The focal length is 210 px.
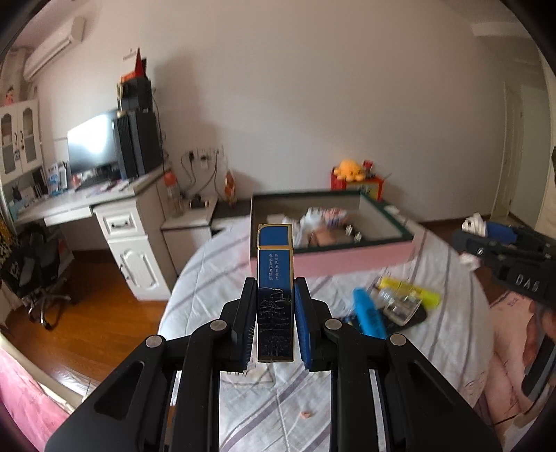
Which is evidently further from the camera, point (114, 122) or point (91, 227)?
point (91, 227)

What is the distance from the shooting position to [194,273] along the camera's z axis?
0.340 meters

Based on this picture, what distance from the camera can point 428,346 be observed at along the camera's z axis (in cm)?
18.4

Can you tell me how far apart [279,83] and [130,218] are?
1152mm

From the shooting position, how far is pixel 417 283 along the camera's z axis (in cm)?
28.5

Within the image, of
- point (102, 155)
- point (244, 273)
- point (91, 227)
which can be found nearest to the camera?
point (244, 273)

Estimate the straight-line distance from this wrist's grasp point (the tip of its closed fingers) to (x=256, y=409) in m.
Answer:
0.144

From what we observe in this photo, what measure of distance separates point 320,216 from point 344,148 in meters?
1.185

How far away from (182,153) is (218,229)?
59.3 centimetres

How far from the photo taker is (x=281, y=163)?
1.374 meters

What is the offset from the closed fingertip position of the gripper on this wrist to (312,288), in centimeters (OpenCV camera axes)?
(5.8, 5.3, 17.2)

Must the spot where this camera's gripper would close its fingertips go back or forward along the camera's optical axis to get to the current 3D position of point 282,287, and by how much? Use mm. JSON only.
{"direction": "back", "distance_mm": 25}

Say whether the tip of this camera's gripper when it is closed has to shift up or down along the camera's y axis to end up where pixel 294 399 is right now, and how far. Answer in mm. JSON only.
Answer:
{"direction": "down", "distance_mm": 134}

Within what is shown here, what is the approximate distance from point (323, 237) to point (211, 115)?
119.5 cm

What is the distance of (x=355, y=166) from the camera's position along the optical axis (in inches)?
48.91

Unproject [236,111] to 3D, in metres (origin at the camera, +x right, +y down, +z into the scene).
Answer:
(-0.228, -0.729, 1.182)

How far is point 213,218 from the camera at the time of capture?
1.227m

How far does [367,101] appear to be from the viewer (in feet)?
3.955

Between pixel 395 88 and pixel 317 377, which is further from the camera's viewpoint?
pixel 395 88

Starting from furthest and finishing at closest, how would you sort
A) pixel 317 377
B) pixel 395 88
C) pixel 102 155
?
1. pixel 395 88
2. pixel 102 155
3. pixel 317 377

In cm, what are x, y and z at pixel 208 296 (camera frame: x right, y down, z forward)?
(-9.3, 9.9, 29.1)

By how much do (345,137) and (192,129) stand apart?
1.022m

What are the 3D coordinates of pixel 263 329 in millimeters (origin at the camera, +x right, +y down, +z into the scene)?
(-5, 50, 99)

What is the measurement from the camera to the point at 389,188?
60.43 inches

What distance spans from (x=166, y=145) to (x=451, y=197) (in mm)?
2601

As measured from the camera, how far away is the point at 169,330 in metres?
0.240

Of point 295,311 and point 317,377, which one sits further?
point 317,377
